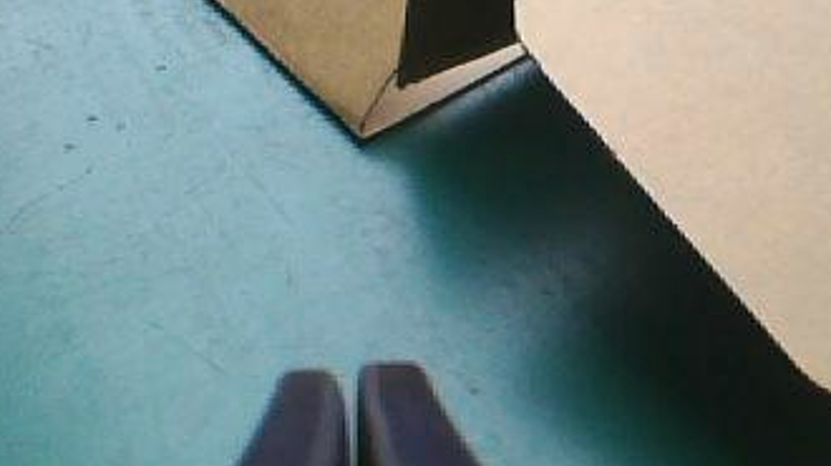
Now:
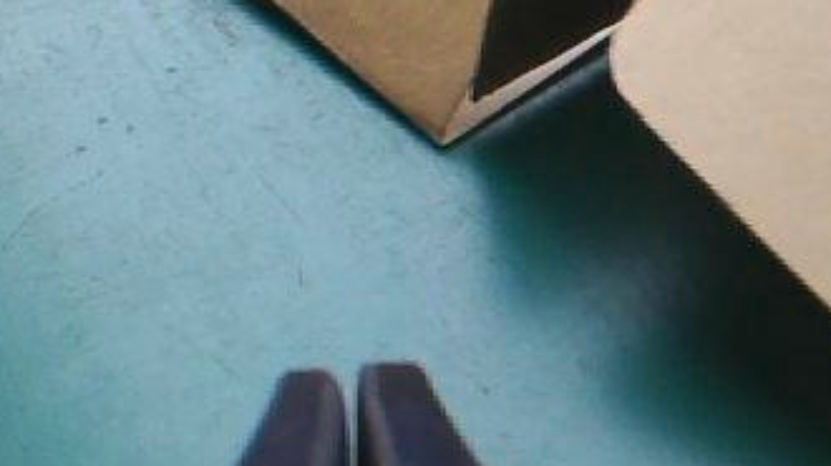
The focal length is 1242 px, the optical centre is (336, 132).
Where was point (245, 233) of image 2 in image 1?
[235, 232]
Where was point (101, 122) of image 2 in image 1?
[91, 120]
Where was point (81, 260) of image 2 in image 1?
[71, 259]
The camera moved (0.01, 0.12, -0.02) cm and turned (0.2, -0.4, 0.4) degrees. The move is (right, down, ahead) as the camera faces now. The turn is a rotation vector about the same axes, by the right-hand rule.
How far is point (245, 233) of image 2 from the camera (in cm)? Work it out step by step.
Same point in image 1: (235, 232)
Lens distortion: small
Without the rotation = (235, 232) rotated by (-0.2, 0.4, -0.4) degrees = (244, 237)
Parallax in y = 237 - 233 = 4 px, too small to triangulate
Estimated depth ≈ 36.2 cm
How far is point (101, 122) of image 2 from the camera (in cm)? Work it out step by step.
Same point in image 1: (91, 120)
Lens distortion: small
Without the rotation = (91, 120) rotated by (-0.2, 0.4, -0.4) degrees = (100, 126)
Parallax in y = 126 - 122 = 4 px, too small to triangulate
Estimated depth ≈ 40.1 cm
